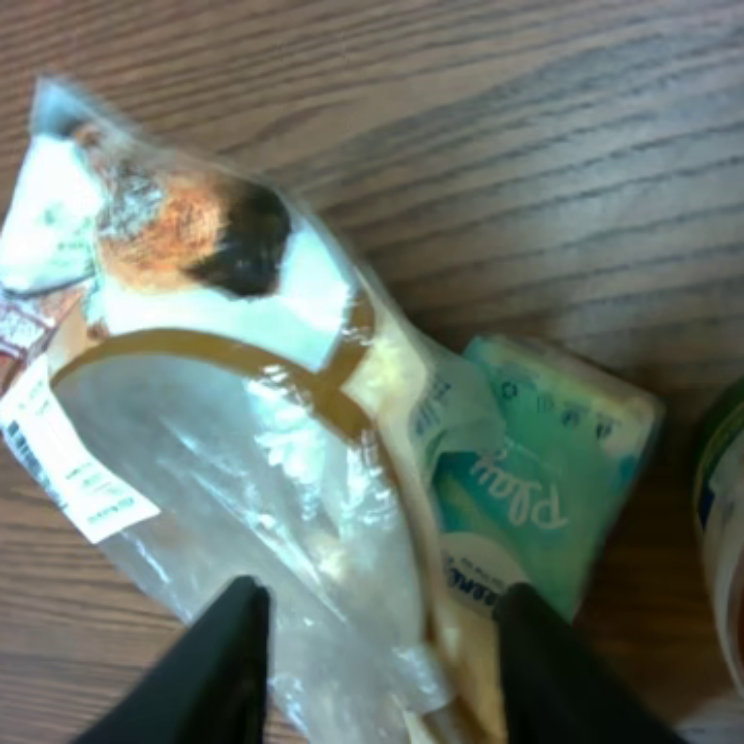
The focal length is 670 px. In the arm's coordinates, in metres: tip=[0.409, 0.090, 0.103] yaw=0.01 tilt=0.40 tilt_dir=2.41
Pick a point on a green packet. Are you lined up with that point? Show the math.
Green packet: at (528, 497)
Going straight down, the gripper lands at: (497, 459)
Gap right in the picture ≈ 0.009 m
Gap up in the picture ≈ -0.009 m
Picture right, in the arm's axes = (cos(yaw), sin(yaw)) = (cos(0.01), sin(0.01)) = (1.000, 0.010)
Picture up, in the arm's axes = (-sin(yaw), cos(yaw)) = (-0.010, 1.000)
Move = gap right × picture right + gap up × picture up = 0.009 × (1.000, 0.010) + (-0.009) × (-0.010, 1.000) = (0.009, -0.009) m
Goal = tip + move = (0.409, 0.090) + (0.009, -0.009) = (0.418, 0.081) m
Distance to move = √(0.009² + (-0.009)²) = 0.013 m
Lined up (within 0.02 m)? 0.013 < 0.02, so yes
